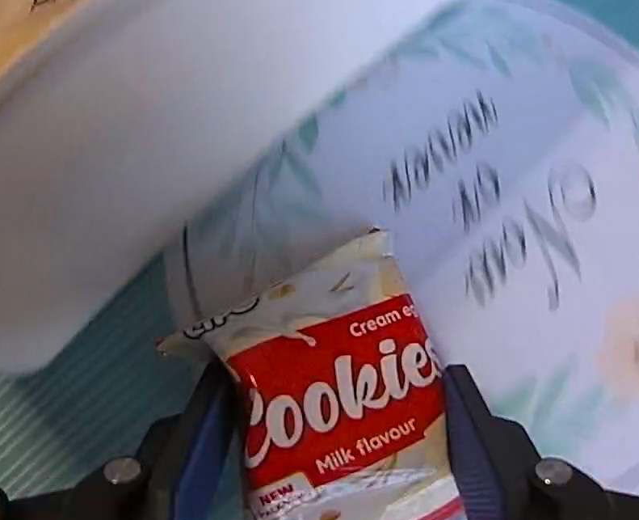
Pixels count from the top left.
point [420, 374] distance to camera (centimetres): 11
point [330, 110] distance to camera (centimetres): 17
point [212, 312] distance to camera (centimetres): 15
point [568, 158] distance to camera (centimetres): 16
